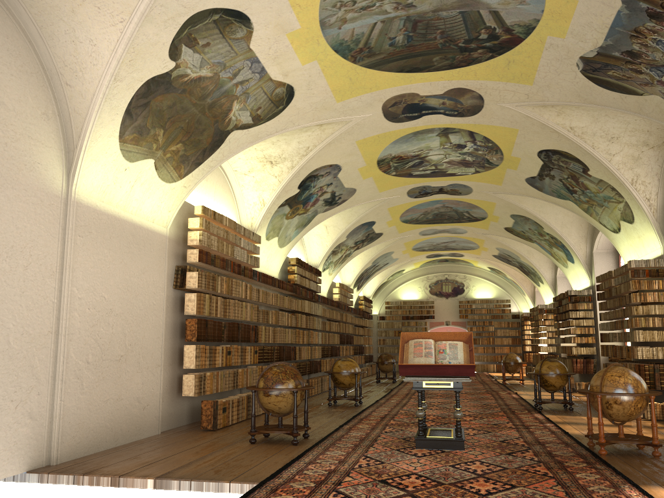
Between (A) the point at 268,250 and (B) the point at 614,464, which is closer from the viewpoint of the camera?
(B) the point at 614,464

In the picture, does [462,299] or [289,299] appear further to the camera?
[462,299]

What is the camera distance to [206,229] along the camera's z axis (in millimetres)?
12714

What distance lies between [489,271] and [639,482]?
33.3 m

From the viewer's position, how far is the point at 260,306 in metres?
17.8

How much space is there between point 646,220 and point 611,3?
755cm

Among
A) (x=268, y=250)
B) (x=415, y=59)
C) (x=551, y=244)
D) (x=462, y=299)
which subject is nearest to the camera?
(x=415, y=59)

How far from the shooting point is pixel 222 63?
10017 millimetres

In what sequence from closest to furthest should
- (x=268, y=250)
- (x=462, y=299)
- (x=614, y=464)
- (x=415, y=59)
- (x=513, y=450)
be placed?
1. (x=614, y=464)
2. (x=513, y=450)
3. (x=415, y=59)
4. (x=268, y=250)
5. (x=462, y=299)

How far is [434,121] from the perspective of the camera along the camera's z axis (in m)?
14.9

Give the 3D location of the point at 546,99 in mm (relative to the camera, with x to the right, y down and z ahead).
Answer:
(4706, -3535, 12625)

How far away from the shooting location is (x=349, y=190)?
19208 millimetres

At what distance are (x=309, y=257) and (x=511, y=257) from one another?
1303cm

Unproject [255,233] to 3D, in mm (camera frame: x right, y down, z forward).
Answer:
(-2109, -734, 15781)

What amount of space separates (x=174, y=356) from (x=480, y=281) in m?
30.8

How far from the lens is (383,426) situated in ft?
40.1

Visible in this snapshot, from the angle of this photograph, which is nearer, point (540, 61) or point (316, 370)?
point (540, 61)

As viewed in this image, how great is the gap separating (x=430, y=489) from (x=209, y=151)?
8.09 m

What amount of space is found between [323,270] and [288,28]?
15970 mm

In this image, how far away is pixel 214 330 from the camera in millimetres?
12923

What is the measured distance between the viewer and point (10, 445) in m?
7.76

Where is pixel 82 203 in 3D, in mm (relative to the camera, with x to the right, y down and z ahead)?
(-4039, -927, 9315)

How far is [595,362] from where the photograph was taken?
21288mm
